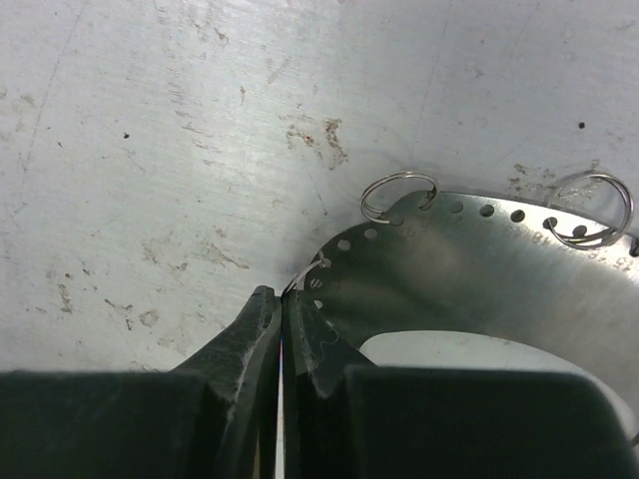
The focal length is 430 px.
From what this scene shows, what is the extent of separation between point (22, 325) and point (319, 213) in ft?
0.497

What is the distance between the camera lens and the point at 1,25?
132 millimetres

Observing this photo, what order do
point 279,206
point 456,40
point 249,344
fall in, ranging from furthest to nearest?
point 279,206
point 456,40
point 249,344

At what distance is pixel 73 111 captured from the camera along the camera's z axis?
0.143m

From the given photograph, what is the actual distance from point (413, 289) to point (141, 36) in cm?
12.4

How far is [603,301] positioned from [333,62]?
0.398ft

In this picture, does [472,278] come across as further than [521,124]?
Yes

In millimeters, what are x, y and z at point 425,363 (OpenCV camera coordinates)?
(42, 49, 175)

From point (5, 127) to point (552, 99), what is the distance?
0.181 m

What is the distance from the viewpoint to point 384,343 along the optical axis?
0.566 ft

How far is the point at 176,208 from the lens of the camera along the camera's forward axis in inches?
6.12

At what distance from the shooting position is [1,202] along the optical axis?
0.162 meters

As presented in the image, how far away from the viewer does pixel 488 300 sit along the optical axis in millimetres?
158

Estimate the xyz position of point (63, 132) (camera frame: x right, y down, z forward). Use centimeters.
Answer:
(-9.1, -3.8, 14.7)

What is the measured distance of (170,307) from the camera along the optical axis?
17.6cm

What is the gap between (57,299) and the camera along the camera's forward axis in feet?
0.594

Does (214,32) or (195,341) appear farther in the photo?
(195,341)
